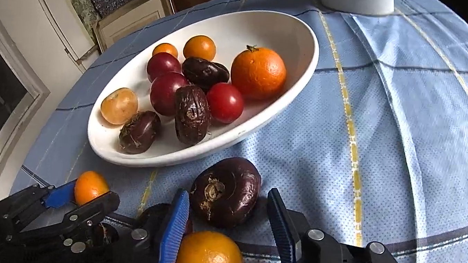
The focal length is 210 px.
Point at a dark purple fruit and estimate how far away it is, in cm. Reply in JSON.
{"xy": [226, 192], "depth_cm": 12.1}
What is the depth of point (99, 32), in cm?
112.9
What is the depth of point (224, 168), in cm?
12.8
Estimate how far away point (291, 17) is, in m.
0.204
